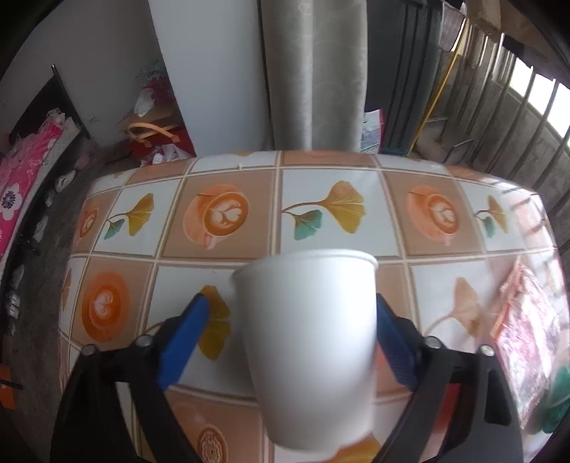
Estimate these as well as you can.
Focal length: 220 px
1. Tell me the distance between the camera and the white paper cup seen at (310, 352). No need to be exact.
7 cm.
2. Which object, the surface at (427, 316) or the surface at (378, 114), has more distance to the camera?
The surface at (378, 114).
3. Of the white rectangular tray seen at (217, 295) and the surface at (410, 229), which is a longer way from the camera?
The camera can't see the white rectangular tray from here.
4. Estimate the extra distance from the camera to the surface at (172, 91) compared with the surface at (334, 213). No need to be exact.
31 cm.
